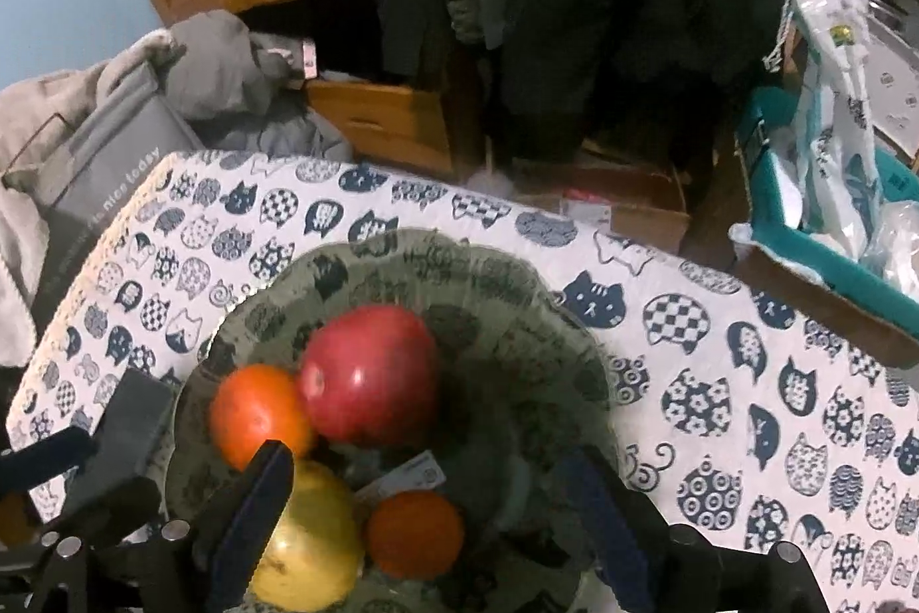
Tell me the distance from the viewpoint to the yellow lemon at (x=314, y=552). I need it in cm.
The camera is 16.1 cm from the yellow lemon at (x=314, y=552).
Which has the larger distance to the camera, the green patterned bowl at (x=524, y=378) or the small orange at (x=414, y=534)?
It's the green patterned bowl.
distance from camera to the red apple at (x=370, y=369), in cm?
That's 17.5 cm.
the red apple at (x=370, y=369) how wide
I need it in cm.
I'd estimate 6.6 cm.
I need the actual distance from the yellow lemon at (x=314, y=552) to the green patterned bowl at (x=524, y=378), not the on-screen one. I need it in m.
I get 0.143 m.
